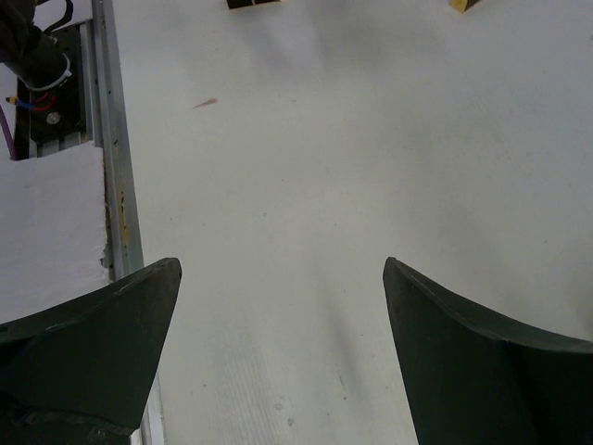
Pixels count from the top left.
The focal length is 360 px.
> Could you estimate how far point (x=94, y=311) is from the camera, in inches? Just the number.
3.6
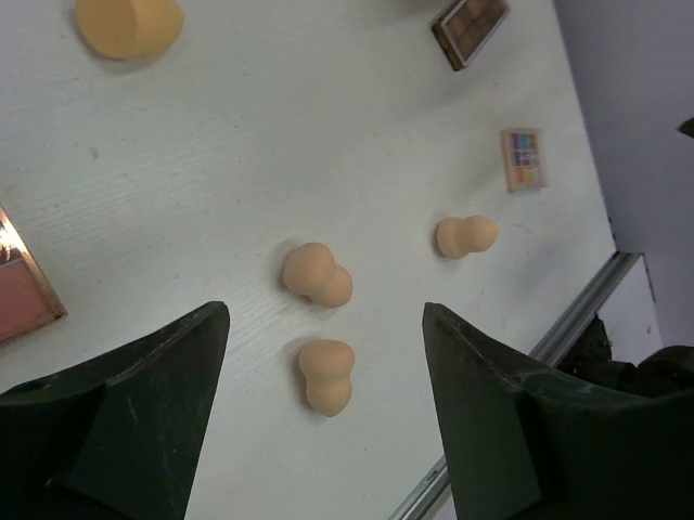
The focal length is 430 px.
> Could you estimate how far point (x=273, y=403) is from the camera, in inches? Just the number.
11.9
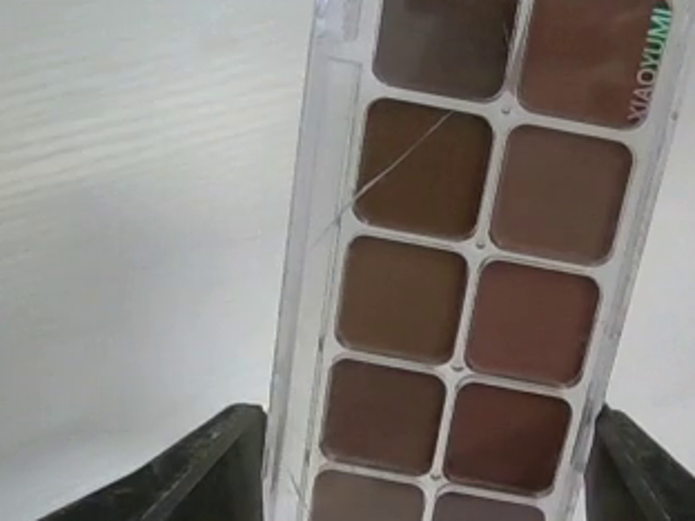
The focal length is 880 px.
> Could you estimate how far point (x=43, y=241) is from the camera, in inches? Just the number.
9.9
